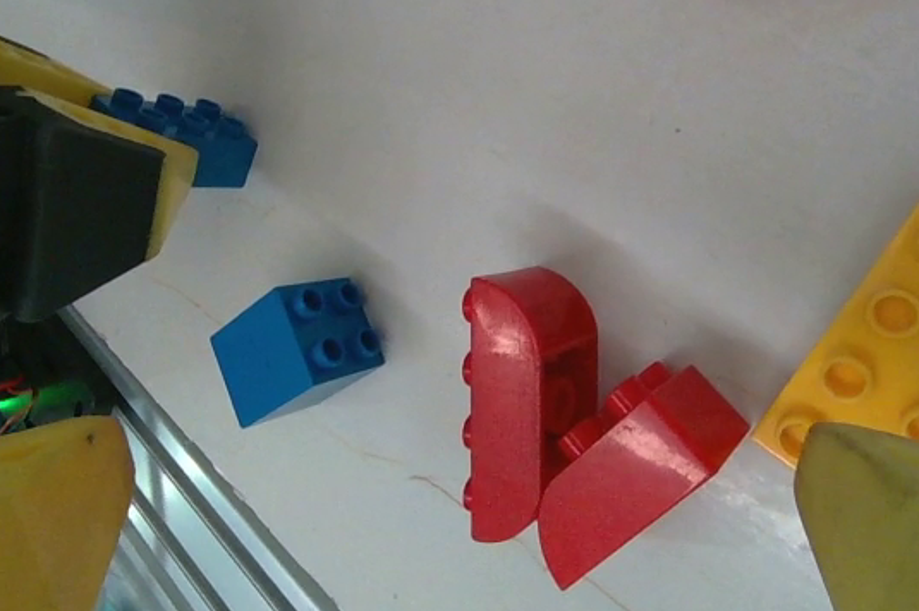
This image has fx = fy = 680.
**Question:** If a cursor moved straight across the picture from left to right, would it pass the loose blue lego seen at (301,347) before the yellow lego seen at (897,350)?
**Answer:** yes

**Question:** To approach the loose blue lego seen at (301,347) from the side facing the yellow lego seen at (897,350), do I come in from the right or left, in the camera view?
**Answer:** right

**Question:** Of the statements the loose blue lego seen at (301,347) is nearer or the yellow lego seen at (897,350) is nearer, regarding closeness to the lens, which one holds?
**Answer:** the yellow lego is nearer

